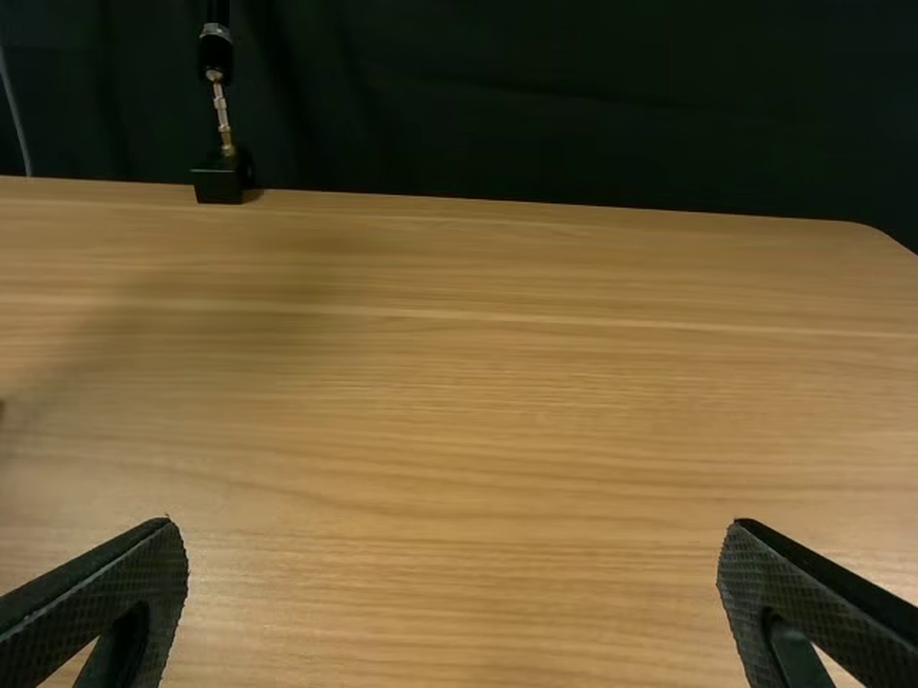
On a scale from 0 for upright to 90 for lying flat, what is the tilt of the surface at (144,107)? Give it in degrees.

3°

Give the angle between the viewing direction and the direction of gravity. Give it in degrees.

54°

